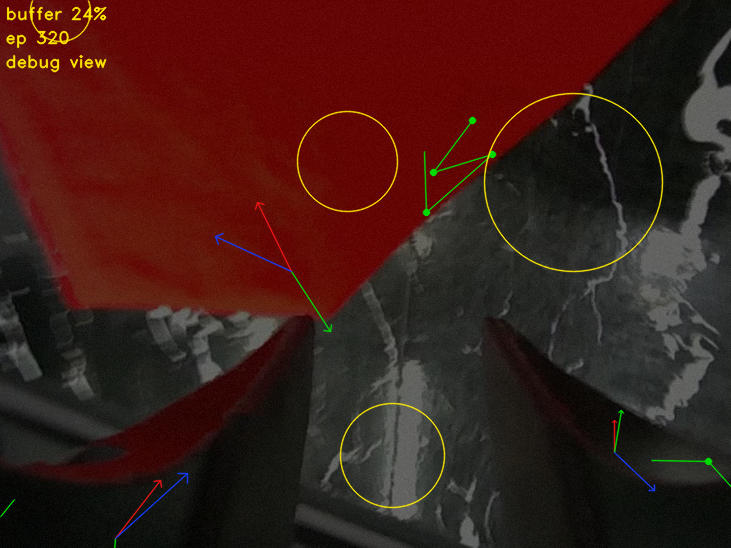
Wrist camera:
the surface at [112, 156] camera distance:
235 mm
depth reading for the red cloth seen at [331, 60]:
184 mm
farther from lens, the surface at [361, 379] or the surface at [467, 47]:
The surface at [361, 379]
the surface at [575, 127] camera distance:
164 mm
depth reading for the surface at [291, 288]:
226 mm
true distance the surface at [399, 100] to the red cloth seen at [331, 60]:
23 mm
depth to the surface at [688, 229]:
163 mm
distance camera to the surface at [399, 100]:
181 mm
